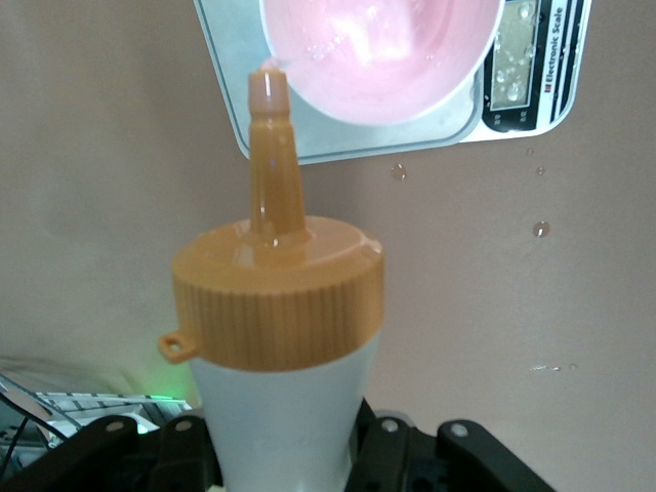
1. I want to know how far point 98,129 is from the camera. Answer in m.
0.295m
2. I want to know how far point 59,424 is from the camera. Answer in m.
0.519m
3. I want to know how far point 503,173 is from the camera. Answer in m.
0.270m
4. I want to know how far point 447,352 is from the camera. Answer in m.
0.369m
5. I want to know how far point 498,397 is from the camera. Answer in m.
0.393m
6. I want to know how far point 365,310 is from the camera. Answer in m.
0.318m
